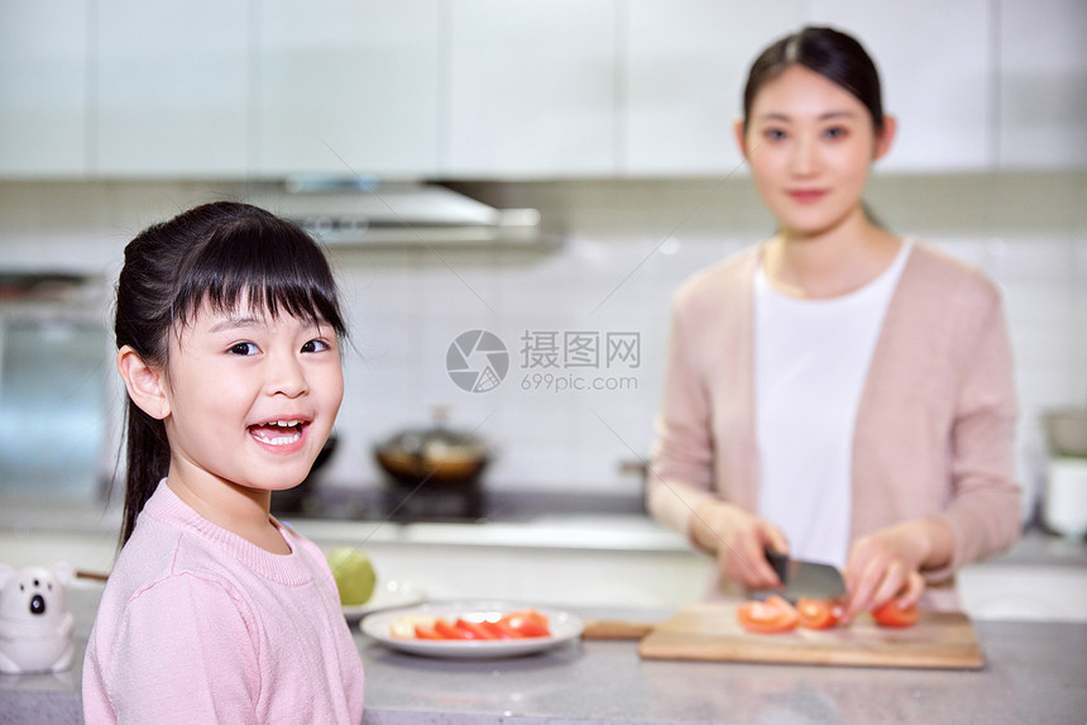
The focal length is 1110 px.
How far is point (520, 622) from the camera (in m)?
1.062
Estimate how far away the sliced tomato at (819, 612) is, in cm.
114.1
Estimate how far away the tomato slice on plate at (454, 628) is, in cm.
103.8
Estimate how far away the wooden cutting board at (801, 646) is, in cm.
107.3
